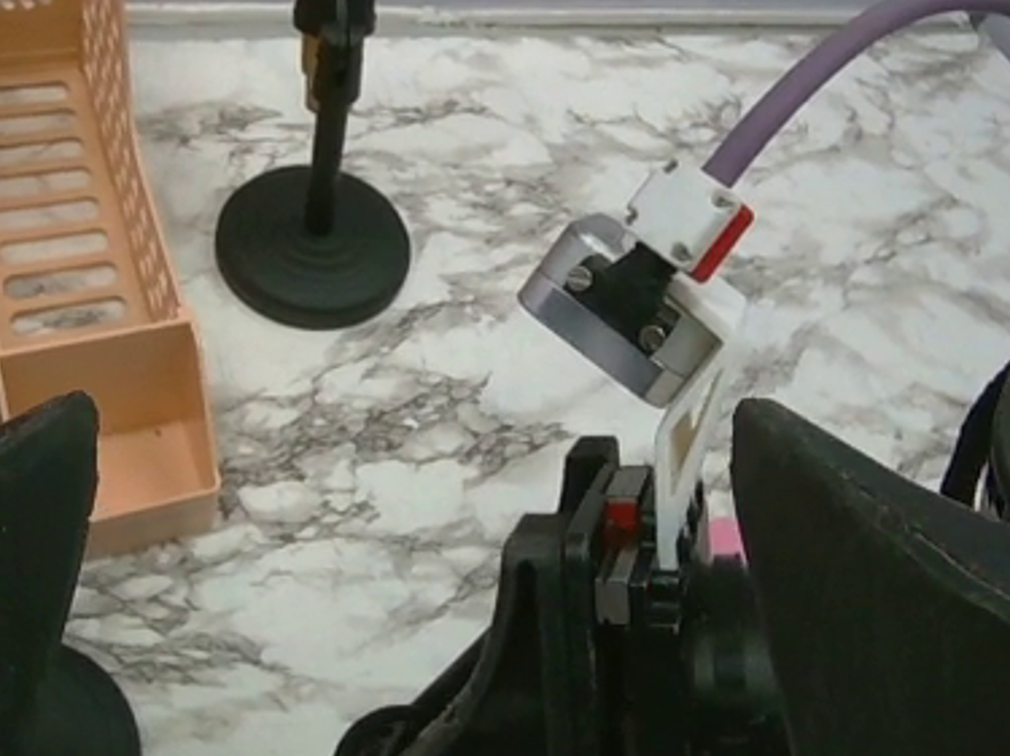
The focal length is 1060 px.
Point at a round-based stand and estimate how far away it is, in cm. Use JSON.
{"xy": [294, 275], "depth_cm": 58.6}
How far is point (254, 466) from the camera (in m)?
0.528
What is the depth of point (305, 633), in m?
0.485
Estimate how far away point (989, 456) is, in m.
0.161
